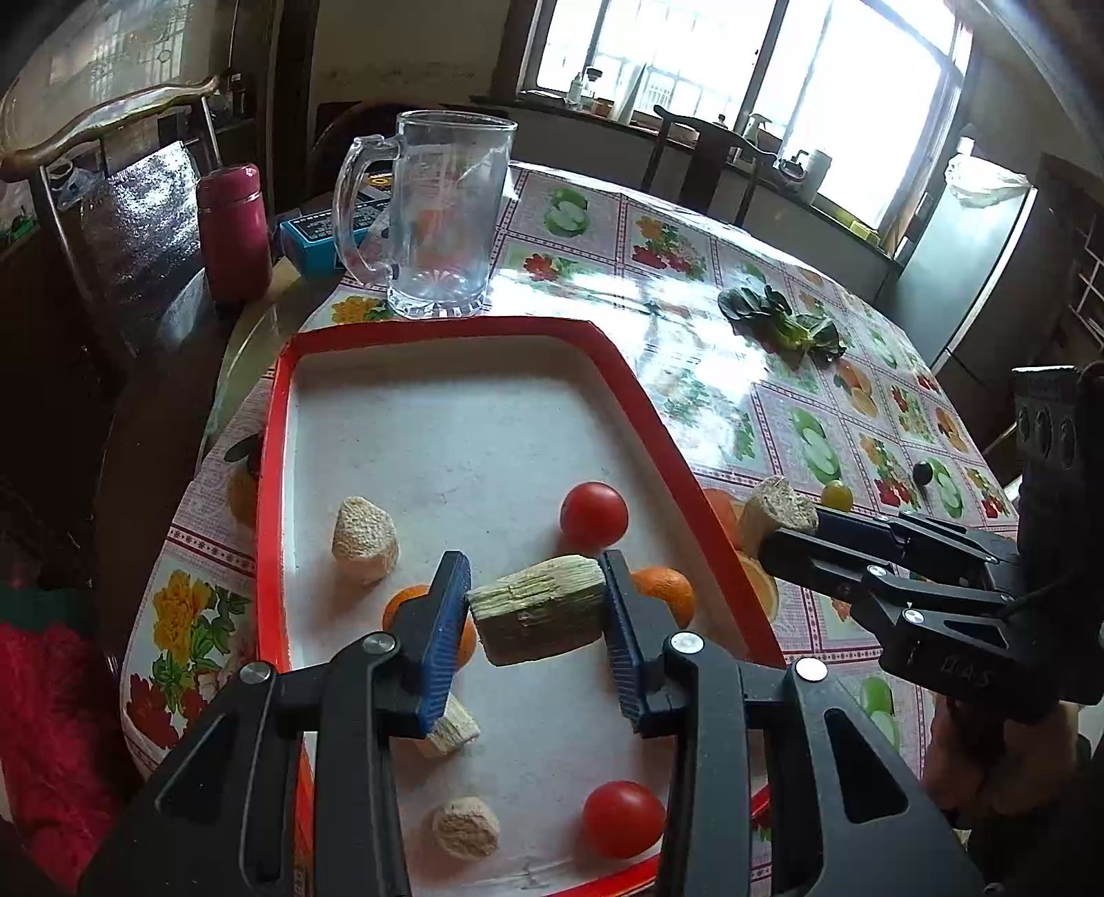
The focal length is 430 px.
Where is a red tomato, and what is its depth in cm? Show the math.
Location: (592, 512)
Edges: (563, 533), (622, 498)
Span in pixels = √((622 − 563)² + (533 − 498)²) = 69 px
Real span ≈ 3.2 cm
Depth = focal length × real span / span in pixels = 430 × 3.2 / 69 = 19.9 cm
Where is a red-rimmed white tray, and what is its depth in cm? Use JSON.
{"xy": [466, 428], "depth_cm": 23.9}
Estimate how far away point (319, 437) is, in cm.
21.4
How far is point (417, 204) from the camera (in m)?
0.24
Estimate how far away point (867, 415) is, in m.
0.37
